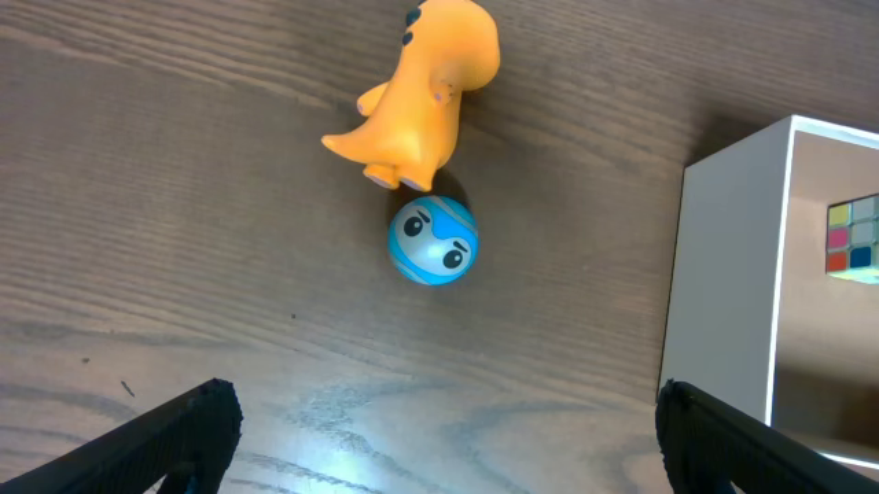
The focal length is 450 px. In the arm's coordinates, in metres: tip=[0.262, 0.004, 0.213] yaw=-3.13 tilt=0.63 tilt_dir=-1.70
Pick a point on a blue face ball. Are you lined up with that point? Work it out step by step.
Blue face ball: pixel (431, 235)
Spot straight below the gripper: (406, 348)
Offset right in the image ~ 0.011 m
Offset up in the image ~ 0.069 m
Image right, in the arm's axes = (cos(yaw), sin(yaw)) = (cos(-3.13), sin(-3.13)) = (-1.000, -0.012)
Image up, in the arm's axes = (-sin(yaw), cos(yaw)) = (0.012, -1.000)
Move = offset right * image right + offset up * image up = 0.011 * (-1.000, -0.012) + 0.069 * (0.012, -1.000) = (-0.010, -0.069) m
Goal = tip + move = (0.262, 0.004) + (-0.010, -0.069) = (0.252, -0.065) m
Distance to move = sqrt((-0.010)**2 + (-0.069)**2) = 0.070 m
Lined up (within 0.02 m)? 0.070 >= 0.02, so no
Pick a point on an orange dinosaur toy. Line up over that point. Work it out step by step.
Orange dinosaur toy: pixel (401, 143)
Spot straight below the gripper: (406, 348)
Offset right in the image ~ -0.009 m
Offset up in the image ~ 0.127 m
Image right, in the arm's axes = (cos(yaw), sin(yaw)) = (cos(-3.13), sin(-3.13)) = (-1.000, -0.012)
Image up, in the arm's axes = (-sin(yaw), cos(yaw)) = (0.012, -1.000)
Move = offset right * image right + offset up * image up = -0.009 * (-1.000, -0.012) + 0.127 * (0.012, -1.000) = (0.011, -0.127) m
Goal = tip + move = (0.262, 0.004) + (0.011, -0.127) = (0.273, -0.123) m
Distance to move = sqrt(0.011**2 + (-0.127)**2) = 0.127 m
Lined up to begin with (within 0.02 m)? 0.127 >= 0.02, so no
